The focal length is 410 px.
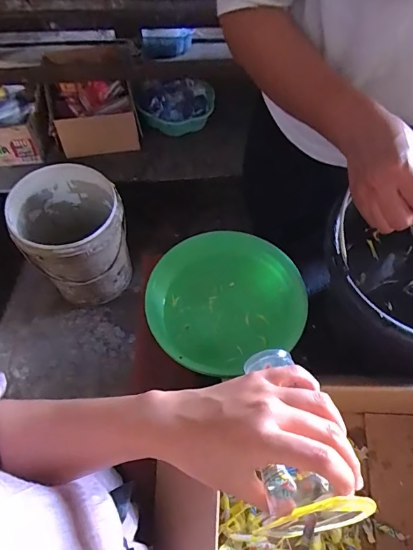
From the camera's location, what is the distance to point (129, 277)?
4.697 ft

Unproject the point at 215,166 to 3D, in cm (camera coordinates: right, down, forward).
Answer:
(3.4, -35.3, 139.6)

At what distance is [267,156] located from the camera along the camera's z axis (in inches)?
53.67

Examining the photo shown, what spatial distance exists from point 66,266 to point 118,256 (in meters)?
0.189

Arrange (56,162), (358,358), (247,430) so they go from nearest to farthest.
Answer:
(247,430), (358,358), (56,162)

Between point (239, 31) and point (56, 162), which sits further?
point (56, 162)

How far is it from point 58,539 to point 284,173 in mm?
1302

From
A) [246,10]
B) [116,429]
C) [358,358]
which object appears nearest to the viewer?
[116,429]

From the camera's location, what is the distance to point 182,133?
141.2 cm

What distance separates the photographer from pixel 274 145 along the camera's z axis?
1.342 m

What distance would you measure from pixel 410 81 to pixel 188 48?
1.619 meters

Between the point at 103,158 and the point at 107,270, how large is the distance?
13.73 inches

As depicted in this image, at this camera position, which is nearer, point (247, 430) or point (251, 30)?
point (247, 430)

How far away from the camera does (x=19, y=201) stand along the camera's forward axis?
126.3cm

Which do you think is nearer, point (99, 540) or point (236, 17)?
point (99, 540)

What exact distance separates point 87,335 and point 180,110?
0.810 metres

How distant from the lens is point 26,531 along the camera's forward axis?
22.8 centimetres

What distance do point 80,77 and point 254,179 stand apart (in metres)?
0.589

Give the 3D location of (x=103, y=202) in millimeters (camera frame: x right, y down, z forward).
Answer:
(-315, -219, 1320)

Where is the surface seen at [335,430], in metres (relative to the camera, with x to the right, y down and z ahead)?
(0.078, 0.095, 0.233)

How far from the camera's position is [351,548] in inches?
18.78

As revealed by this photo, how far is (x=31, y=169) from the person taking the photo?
128.2cm

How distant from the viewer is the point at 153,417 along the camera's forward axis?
263 mm
